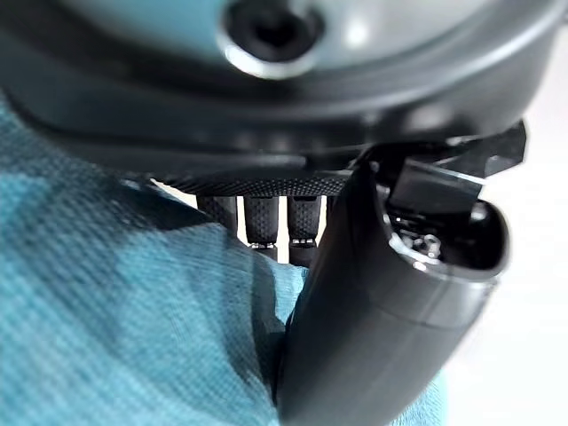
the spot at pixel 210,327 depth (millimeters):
78
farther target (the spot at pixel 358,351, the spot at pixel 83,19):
spot at pixel 358,351
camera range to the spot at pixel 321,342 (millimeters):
71
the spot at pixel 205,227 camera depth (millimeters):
84
